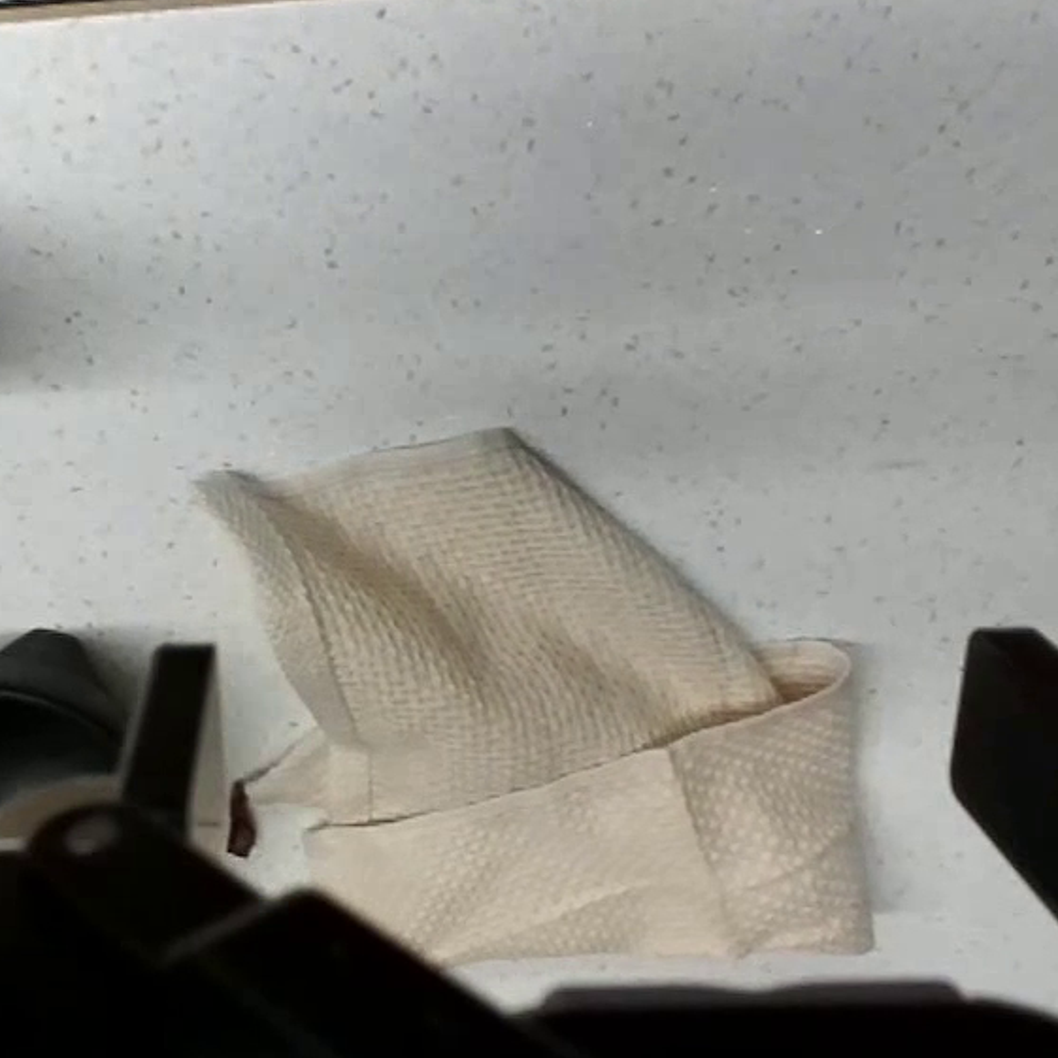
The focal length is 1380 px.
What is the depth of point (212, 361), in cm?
44.7
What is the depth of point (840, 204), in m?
0.417
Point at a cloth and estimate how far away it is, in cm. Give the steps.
Pixel: (574, 764)
Edge pixels: (316, 718), (846, 677)
Size in the image = sqrt((846 - 316)**2 + (718 - 677)**2) = 532 px
Physical size ~ 18.9 cm
Depth = focal length * physical size / size in the image = 1380 * 18.9 / 532 = 49.0 cm
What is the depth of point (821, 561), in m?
0.473
